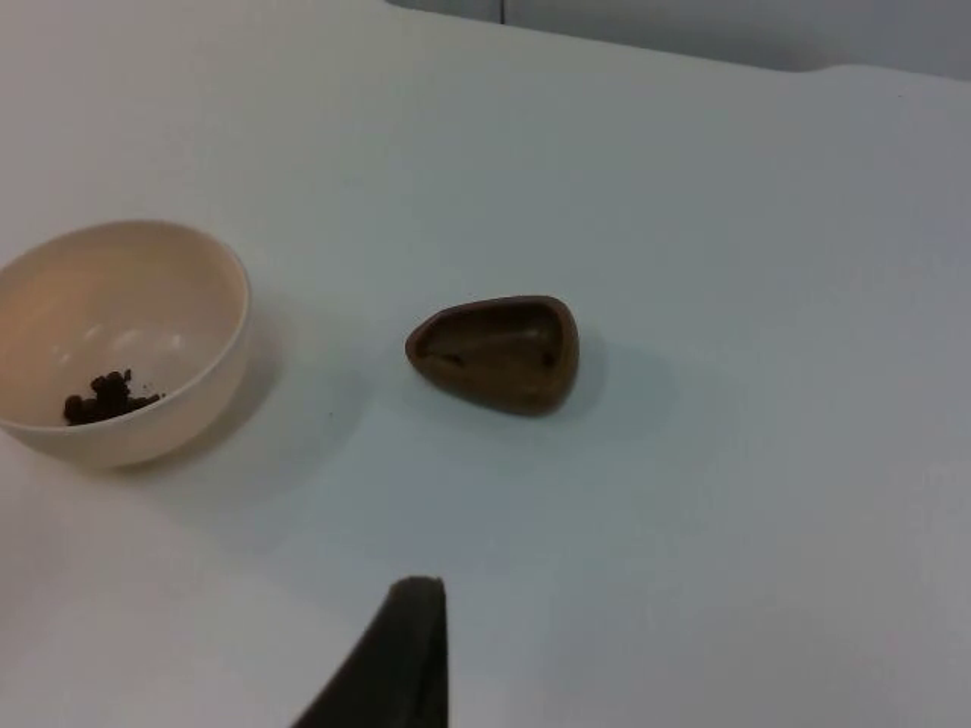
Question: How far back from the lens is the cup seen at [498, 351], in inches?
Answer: It's 20.3 in away.

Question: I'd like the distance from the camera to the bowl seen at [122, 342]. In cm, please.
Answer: It's about 53.4 cm away.

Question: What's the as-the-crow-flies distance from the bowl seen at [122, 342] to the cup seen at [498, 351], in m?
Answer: About 0.216 m apart.

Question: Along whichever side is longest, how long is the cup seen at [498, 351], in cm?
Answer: Probably 9.4 cm.

